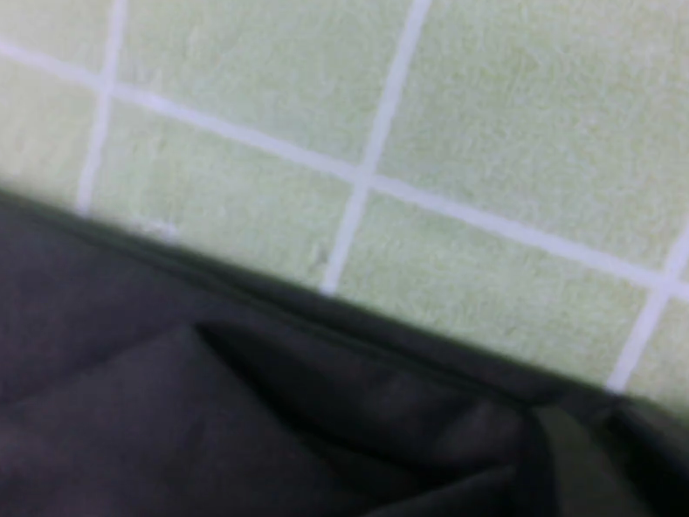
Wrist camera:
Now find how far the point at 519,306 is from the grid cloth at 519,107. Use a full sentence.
Measured in 3D, the distance from the grid cloth at 519,107 to the point at 519,306 is 2.9 cm.
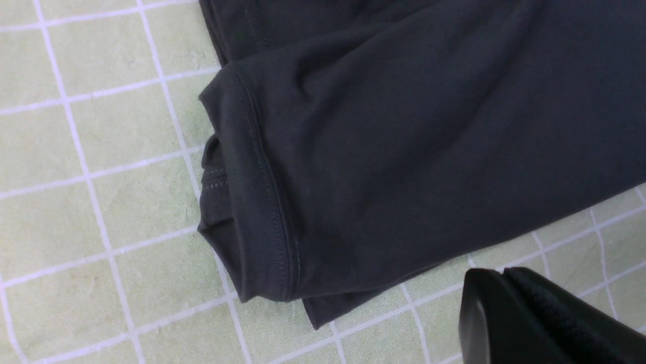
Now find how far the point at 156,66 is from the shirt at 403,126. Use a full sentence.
Measured in 3D, the distance from the shirt at 403,126 to the point at 156,66 is 13.7 cm.
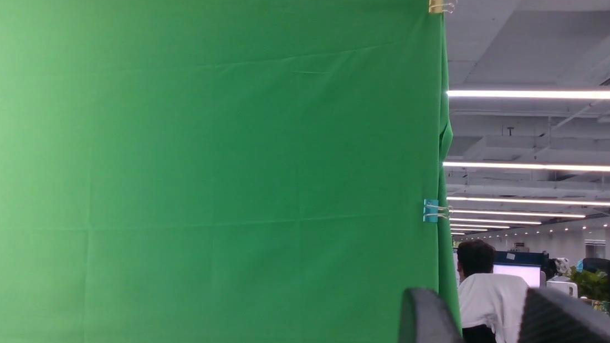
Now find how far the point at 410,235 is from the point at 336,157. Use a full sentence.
Measured in 3D, the distance from the point at 336,157 to the point at 410,235 is 15.6 cm.
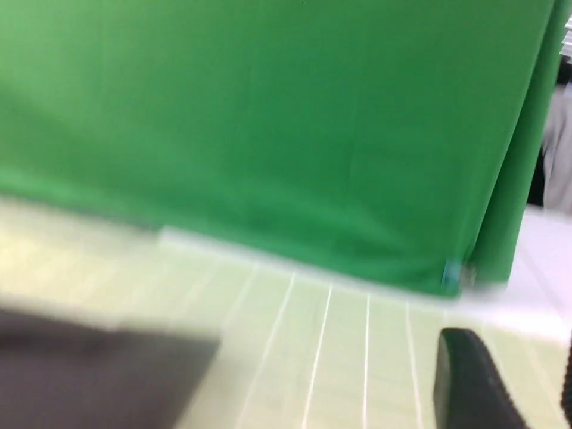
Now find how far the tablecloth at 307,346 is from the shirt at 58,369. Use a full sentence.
Measured in 3D, the distance from the shirt at 58,369 to the tablecloth at 307,346 is 21.9 cm.
